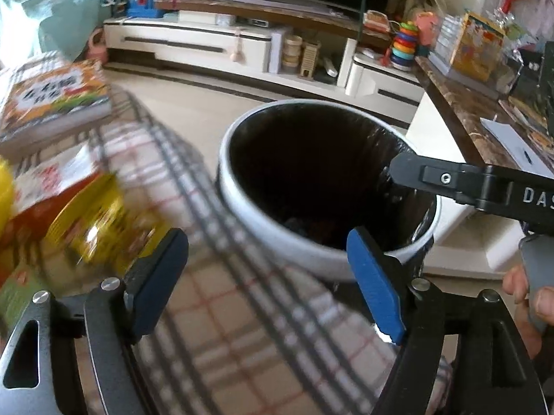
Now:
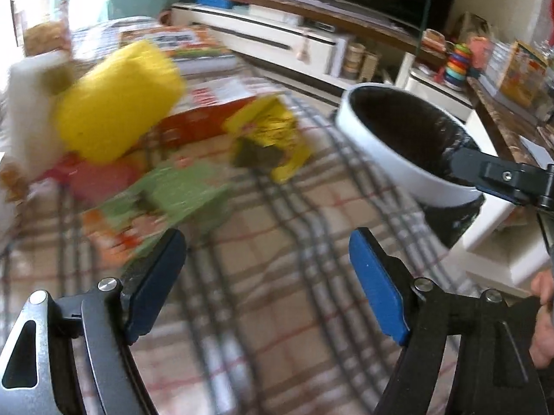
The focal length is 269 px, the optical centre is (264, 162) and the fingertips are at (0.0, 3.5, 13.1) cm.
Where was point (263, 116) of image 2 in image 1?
[91, 210]
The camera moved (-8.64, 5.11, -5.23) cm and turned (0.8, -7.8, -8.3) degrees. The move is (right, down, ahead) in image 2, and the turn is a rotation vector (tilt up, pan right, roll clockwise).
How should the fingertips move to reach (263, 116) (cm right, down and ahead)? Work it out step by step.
Same point in image 1: (91, 210)
Lens distortion: too large to triangulate
Depth by eye ≈ 20.0 cm
Right of the camera = (x - centre x) × depth / focal length = (263 - 264) × 20.0 / 269 = -0.1 cm
Down from the camera = (y - centre y) × depth / focal length = (116 - 162) × 20.0 / 269 = -3.4 cm
Offset = (right, down, depth) - fingertips = (-0.1, -3.4, 20.0) - (0.0, 3.5, 13.1) = (-0.1, -6.9, 6.9) cm
Between the fingers? no
